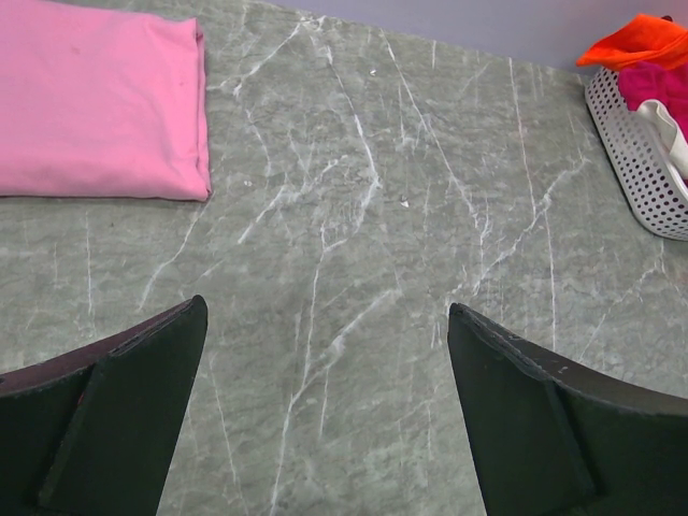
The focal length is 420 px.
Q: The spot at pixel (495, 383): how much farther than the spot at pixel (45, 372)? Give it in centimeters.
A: 2.1 cm.
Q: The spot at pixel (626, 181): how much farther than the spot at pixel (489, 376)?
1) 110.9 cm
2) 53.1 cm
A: 2) 53.1 cm
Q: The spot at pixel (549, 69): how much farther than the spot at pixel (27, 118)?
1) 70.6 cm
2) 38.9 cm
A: 2) 38.9 cm
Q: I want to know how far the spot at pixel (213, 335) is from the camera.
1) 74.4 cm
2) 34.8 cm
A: 2) 34.8 cm
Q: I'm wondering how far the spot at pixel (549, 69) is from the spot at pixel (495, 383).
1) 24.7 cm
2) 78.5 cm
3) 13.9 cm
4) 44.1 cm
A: 2) 78.5 cm
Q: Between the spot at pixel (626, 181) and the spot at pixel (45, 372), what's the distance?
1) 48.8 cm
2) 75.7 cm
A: 2) 75.7 cm
